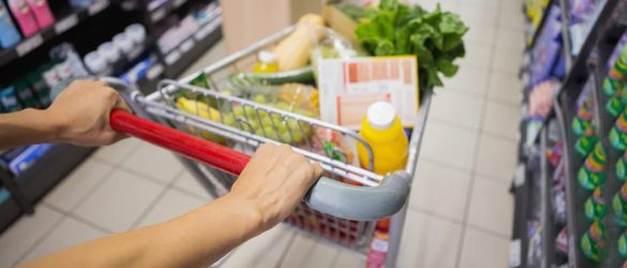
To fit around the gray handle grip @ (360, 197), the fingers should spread 4.6 cm.
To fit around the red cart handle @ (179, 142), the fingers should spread 3.2 cm.
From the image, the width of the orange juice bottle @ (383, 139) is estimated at 8.9 cm.
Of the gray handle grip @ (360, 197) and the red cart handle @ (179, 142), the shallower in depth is the gray handle grip.
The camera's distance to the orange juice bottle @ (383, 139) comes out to 87.4 cm.
